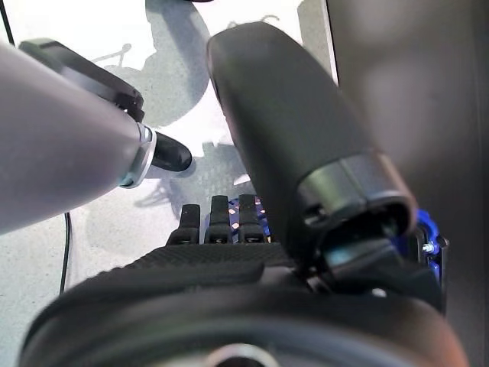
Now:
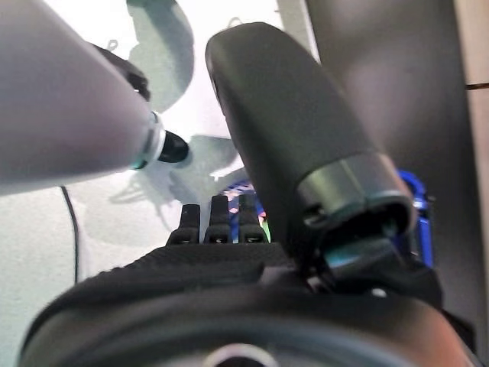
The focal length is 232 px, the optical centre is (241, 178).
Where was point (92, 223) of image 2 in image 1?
[86, 225]
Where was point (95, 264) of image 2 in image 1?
[84, 268]
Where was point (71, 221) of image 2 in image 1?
[65, 221]
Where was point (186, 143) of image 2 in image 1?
[191, 153]
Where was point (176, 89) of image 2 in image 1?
[186, 96]
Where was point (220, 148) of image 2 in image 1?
[224, 160]
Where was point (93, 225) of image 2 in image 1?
[87, 228]
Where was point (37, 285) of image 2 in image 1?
[24, 283]
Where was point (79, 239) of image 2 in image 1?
[70, 241]
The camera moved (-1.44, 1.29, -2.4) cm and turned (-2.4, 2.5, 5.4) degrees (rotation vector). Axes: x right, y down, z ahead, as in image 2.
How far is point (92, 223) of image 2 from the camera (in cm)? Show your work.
In image 1: (86, 225)
Lens distortion: small
Corrected for the turn = (86, 225) rotated by (2.4, -2.5, -5.4) degrees = (77, 231)
Shift in x = 77 - 92 = -15 px
Pixels from centre = 77 - 241 = -164 px
Depth = (focal length · move right - pixels from centre · move ahead) / shift = (232 · (-1.44) - (-164) · (-2.4)) / (-15) = (-334.08 - 393.6) / (-15) = -727.68 / (-15) = 48.5 cm
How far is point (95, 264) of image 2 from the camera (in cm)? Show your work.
In image 1: (84, 268)
Lens distortion: small
Corrected for the turn = (84, 268) rotated by (2.4, -2.5, -5.4) degrees = (81, 274)
Shift in x = 81 - 95 = -14 px
Pixels from centre = 81 - 241 = -160 px
Depth = (focal length · move right - pixels from centre · move ahead) / shift = (232 · (-1.44) - (-160) · (-2.4)) / (-14) = (-334.08 - 384) / (-14) = -718.08 / (-14) = 51.3 cm
